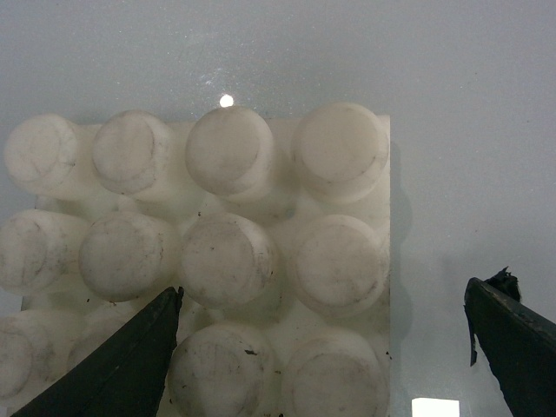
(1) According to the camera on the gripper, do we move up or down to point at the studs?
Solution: up
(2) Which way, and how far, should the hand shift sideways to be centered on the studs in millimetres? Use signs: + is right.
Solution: -21
